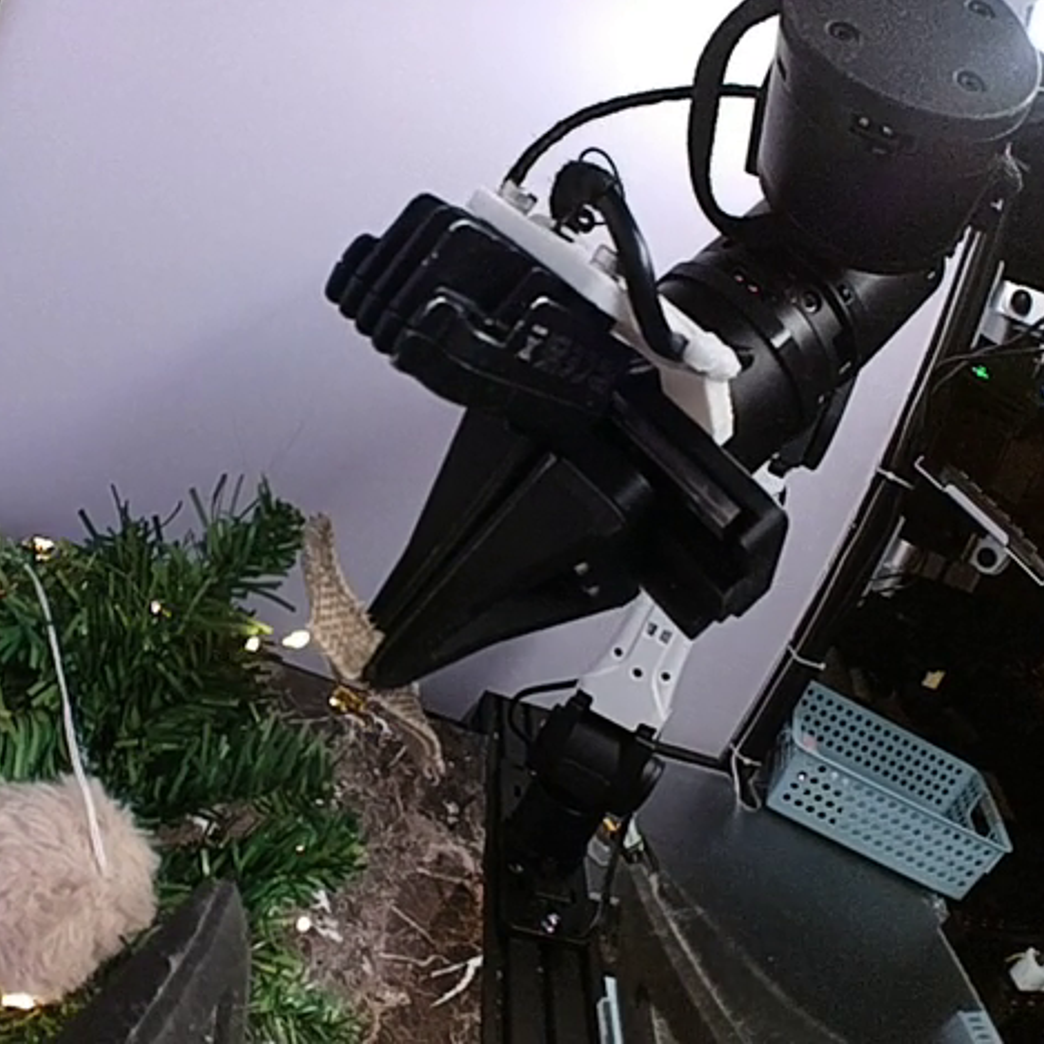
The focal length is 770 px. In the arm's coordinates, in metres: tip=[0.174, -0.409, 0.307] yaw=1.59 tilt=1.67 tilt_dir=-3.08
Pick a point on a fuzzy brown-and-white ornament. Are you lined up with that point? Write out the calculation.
Fuzzy brown-and-white ornament: pixel (36, 916)
Going straight down, the gripper lands: below the image
Error right in the image ≈ -0.065 m
Error up in the image ≈ 0.029 m
Image right, in the arm's axes = (cos(yaw), sin(yaw)) = (cos(1.59), sin(1.59)) = (-0.019, 1.000)
Image up, in the arm's axes = (-sin(yaw), cos(yaw)) = (-1.000, -0.019)
Move = error right * image right + error up * image up = -0.065 * (-0.019, 1.000) + 0.029 * (-1.000, -0.019) = (-0.028, -0.066) m
New position = tip + move = (0.174, -0.409) + (-0.028, -0.066) = (0.146, -0.475) m
Distance to move = sqrt((-0.028)^2 + (-0.066)^2) = 0.072 m
Lined up (within 0.02 m)? 0.072 >= 0.02, so no
